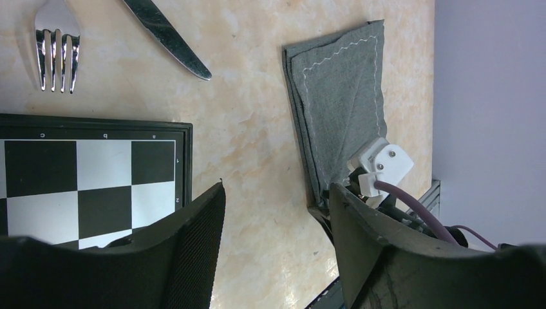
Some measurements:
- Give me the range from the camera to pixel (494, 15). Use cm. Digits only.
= 66.4
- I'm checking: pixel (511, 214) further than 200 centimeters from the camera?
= No
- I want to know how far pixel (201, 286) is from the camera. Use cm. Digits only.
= 10.2
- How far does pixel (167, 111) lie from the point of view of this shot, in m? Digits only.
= 0.253
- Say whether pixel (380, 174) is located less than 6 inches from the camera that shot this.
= No
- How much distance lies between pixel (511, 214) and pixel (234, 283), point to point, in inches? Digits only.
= 31.7
